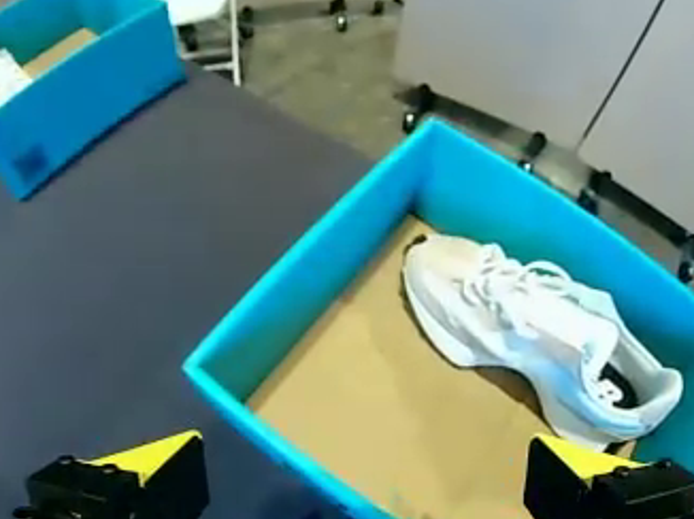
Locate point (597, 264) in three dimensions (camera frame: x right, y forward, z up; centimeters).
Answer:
(23.2, 37.1, -0.3)

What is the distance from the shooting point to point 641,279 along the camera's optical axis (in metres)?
0.345

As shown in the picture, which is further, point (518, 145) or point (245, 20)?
point (245, 20)

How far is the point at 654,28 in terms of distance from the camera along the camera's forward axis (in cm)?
104.8

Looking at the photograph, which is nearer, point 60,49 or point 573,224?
point 573,224

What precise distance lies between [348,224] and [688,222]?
178.3 cm

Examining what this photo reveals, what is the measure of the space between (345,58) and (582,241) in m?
1.895

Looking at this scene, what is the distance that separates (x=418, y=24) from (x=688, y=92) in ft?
3.323

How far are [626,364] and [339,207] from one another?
30.0cm

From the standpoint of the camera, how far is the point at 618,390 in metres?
0.358

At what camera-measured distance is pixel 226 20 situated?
2.009 metres

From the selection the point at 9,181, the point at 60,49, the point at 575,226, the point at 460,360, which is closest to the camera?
the point at 575,226

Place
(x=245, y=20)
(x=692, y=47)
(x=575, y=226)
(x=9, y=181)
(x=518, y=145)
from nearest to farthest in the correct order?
1. (x=575, y=226)
2. (x=9, y=181)
3. (x=692, y=47)
4. (x=518, y=145)
5. (x=245, y=20)

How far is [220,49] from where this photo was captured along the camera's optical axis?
1937 mm

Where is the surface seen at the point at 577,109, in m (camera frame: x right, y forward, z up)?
(0.851, 1.447, 0.570)

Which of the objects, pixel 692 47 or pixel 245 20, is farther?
pixel 245 20

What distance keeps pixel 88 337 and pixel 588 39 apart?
157.5 centimetres

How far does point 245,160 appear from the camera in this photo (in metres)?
0.539

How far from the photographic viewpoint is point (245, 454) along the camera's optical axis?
1.181 feet

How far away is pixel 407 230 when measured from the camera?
490 mm

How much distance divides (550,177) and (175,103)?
153.8 cm

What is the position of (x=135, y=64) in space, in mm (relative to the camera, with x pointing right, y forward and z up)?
(-292, 525, 268)

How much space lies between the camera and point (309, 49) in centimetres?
202.0
